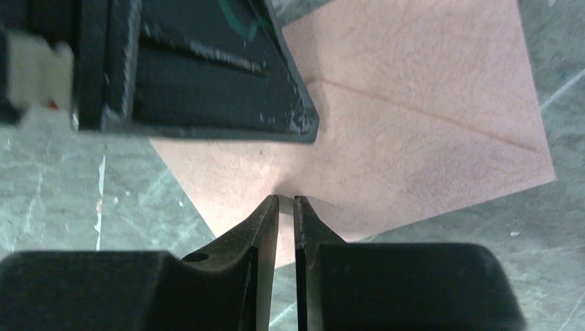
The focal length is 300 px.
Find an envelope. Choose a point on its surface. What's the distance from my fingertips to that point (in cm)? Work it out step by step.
Where the fingertips would meet: pixel (286, 201), depth ≈ 14.9 cm
Envelope: pixel (429, 146), depth ≈ 13.5 cm
Ahead = object depth - fingertip depth = 13.5 - 14.9 = -1.4 cm
Right of the fingertips ≈ 6.5 cm
Down from the fingertips ≈ -2.7 cm
Straight-line distance = √(ahead² + right² + down²) = √((-1.4)² + 6.5² + (-2.7)²) = 7.2 cm
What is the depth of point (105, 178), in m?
0.157
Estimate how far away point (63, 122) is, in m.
0.145
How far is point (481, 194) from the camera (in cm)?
14.1
